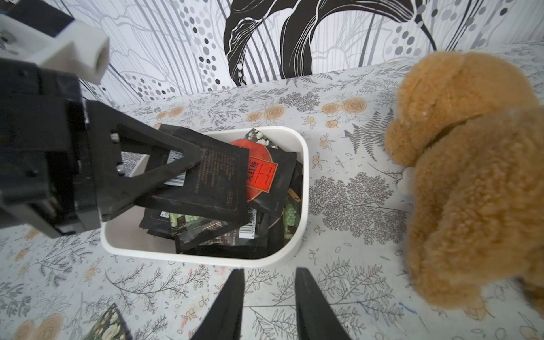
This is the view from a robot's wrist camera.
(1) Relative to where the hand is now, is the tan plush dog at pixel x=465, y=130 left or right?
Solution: right
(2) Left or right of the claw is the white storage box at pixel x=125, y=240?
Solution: left
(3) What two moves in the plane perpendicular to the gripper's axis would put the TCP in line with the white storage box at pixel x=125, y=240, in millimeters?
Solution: left by 179 millimeters; down by 89 millimeters
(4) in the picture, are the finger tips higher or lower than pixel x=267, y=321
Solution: higher
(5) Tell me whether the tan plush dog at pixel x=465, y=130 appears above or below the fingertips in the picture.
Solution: above
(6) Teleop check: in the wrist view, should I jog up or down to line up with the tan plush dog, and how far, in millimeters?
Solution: up by 46 millimeters
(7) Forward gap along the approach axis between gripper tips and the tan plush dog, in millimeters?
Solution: 89 millimeters
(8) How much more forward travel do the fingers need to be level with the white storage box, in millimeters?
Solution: 110 millimeters
